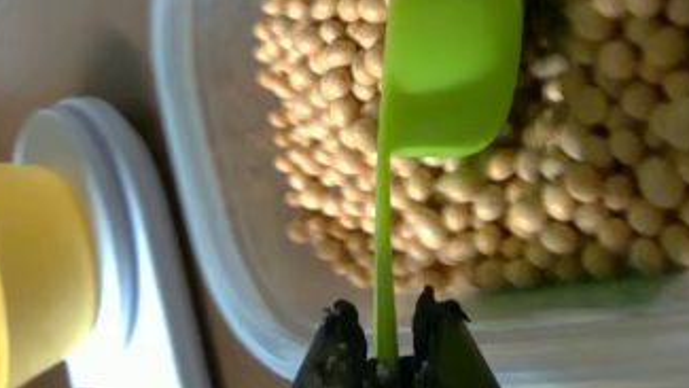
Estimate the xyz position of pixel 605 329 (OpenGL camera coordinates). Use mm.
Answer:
(38, -20, -101)

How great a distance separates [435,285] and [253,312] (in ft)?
0.15

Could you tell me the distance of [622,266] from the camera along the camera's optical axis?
11.9cm

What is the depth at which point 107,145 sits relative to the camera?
0.34 metres

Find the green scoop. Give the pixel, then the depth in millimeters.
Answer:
(446, 32), 114 millimeters

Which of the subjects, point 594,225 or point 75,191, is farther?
point 75,191

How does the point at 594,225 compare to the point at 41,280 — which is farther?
the point at 41,280

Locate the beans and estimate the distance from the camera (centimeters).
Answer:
[675,22], 10.1 centimeters

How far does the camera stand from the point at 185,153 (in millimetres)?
179

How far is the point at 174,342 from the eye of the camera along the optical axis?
1.091ft

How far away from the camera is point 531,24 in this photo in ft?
0.40

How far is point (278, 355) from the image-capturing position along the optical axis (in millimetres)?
160

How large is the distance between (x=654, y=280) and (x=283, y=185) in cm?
10.1

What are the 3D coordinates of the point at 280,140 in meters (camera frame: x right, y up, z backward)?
(-0.017, 0.015, -0.185)

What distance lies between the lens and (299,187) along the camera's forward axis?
0.585ft

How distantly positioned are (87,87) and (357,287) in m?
0.30

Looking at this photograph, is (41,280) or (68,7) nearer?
(41,280)

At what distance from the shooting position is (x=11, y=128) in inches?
21.38

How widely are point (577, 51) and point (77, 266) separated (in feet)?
0.91
